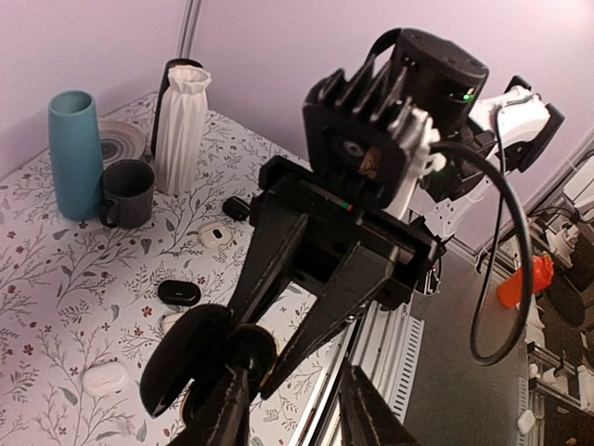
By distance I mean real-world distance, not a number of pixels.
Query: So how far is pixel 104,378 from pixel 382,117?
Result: Approx. 430mm
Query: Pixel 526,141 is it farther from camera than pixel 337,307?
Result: Yep
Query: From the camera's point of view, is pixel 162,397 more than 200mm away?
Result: Nope
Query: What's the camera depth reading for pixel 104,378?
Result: Approx. 322mm
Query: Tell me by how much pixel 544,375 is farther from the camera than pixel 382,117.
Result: Approx. 499mm
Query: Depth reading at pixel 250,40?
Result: Approx. 721mm
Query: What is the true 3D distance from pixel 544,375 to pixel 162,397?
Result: Approx. 921mm
